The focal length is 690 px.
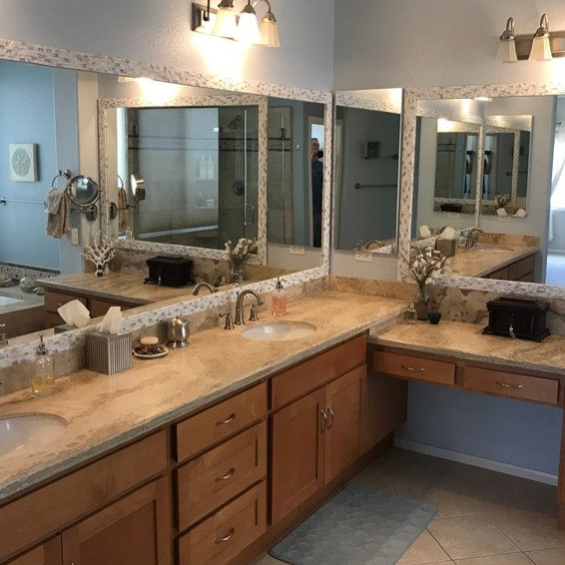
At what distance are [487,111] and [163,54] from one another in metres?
1.61

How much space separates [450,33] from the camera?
3416mm

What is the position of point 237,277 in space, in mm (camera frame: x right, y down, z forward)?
(-217, -26, 3267)

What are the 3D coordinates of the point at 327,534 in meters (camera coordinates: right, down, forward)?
(0.20, 1.11, 3.03)

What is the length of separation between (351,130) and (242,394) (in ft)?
6.18

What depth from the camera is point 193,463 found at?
2.24 m

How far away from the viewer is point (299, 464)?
9.41 ft

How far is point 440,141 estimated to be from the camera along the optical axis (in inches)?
139

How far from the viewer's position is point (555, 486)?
347cm

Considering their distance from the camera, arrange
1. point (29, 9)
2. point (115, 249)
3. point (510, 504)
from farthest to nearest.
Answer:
1. point (510, 504)
2. point (115, 249)
3. point (29, 9)

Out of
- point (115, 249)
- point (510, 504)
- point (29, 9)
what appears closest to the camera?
point (29, 9)

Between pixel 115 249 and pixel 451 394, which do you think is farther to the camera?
pixel 451 394

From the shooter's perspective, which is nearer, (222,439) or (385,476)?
(222,439)

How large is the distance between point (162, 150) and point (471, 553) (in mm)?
2132

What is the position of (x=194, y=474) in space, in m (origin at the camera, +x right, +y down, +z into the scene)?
(-0.29, 0.63, 2.25)

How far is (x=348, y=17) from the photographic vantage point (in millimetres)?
3680

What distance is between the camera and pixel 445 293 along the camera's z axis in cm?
358

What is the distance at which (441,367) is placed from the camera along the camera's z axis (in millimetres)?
3111

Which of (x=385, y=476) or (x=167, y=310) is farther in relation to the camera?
(x=385, y=476)

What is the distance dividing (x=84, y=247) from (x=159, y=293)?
45cm

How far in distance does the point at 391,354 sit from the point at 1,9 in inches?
84.5

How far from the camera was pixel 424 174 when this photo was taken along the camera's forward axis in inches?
142

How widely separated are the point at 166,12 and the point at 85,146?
2.21 ft
